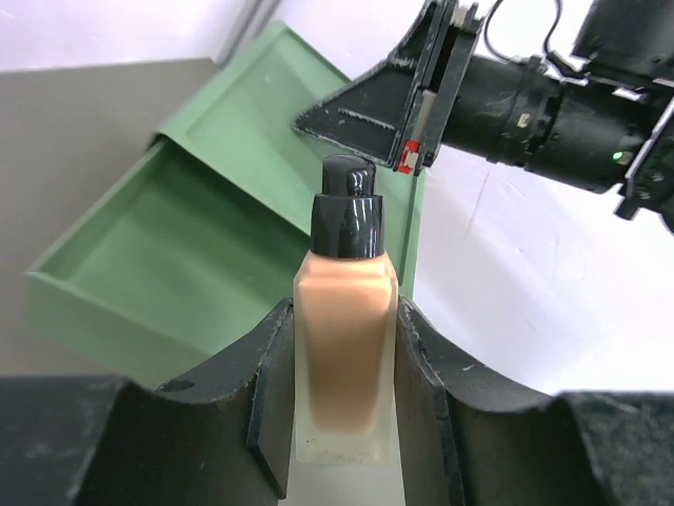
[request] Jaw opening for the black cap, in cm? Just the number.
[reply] 2.2
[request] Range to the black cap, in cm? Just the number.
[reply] 12.9
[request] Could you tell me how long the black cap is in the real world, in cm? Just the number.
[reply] 3.3
